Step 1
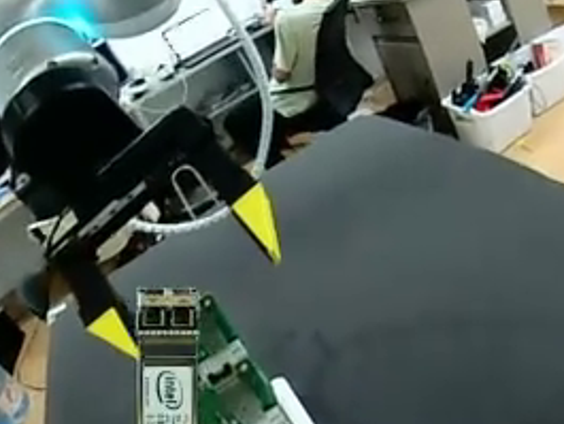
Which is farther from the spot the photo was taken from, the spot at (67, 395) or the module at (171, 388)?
The spot at (67, 395)

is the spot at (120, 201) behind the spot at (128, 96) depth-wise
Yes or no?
No

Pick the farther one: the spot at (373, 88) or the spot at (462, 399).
The spot at (373, 88)

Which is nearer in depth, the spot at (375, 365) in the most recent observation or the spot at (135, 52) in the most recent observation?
The spot at (375, 365) in the most recent observation

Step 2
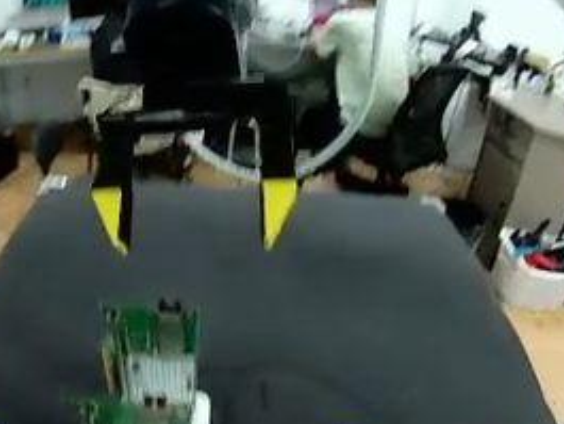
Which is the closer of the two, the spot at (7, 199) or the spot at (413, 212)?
The spot at (413, 212)

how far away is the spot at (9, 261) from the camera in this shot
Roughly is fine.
50 cm

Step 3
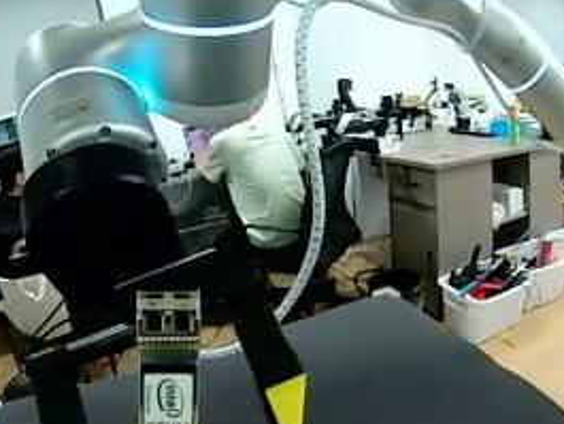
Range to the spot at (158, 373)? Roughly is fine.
9 cm

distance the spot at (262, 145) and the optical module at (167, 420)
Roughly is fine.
199 cm

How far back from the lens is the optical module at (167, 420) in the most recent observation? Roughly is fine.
9 cm

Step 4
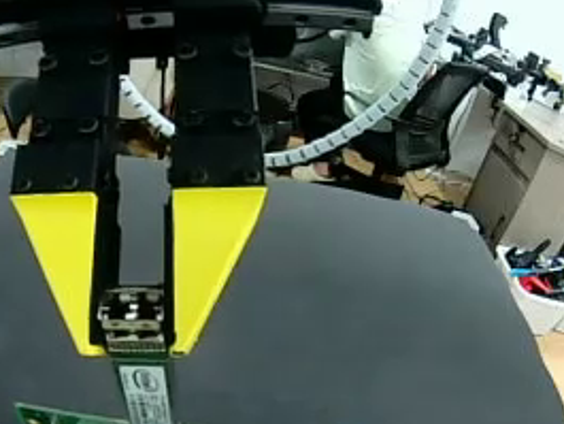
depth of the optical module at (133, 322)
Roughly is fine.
10 cm

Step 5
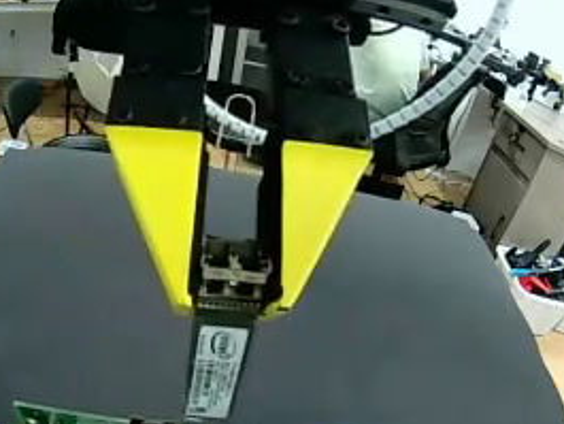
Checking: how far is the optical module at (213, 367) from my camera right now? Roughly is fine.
12 cm

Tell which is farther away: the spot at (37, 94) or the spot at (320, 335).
The spot at (37, 94)

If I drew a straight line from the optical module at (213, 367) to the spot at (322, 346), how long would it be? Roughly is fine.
27 cm

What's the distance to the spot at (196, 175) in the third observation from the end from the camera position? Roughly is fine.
249 cm

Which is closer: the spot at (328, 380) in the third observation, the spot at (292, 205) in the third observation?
The spot at (328, 380) in the third observation

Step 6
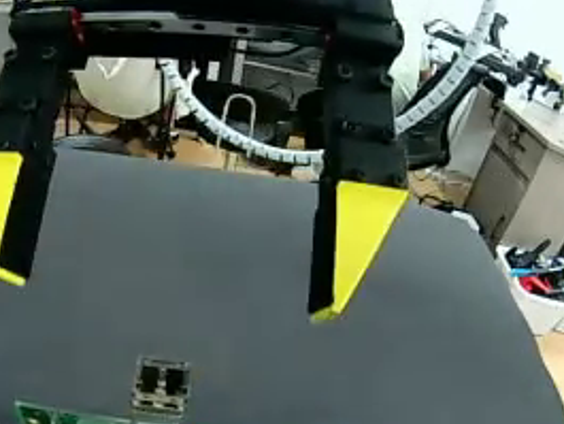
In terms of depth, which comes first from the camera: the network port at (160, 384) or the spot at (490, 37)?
The network port at (160, 384)

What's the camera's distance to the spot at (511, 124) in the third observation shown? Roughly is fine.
218 cm

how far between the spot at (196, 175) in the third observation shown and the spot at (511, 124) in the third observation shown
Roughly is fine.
179 cm

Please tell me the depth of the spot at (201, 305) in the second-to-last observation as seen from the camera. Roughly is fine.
11 cm

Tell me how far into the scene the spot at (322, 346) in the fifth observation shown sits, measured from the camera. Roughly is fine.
37 cm

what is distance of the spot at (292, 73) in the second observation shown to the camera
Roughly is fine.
260 cm

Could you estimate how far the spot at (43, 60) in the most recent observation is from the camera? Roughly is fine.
13 cm

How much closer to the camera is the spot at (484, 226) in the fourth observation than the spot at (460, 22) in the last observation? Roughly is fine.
73 cm

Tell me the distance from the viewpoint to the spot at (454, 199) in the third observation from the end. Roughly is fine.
252 cm

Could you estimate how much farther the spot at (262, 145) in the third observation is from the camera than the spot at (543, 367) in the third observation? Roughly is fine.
50 cm

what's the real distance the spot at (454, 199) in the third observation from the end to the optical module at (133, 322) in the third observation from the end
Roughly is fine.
265 cm

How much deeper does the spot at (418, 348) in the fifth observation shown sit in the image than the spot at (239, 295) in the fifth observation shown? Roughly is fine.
29 cm

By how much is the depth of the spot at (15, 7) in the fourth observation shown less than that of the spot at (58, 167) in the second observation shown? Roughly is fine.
235 cm

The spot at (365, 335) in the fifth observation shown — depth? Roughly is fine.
40 cm

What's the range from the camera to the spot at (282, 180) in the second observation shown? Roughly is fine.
27 cm

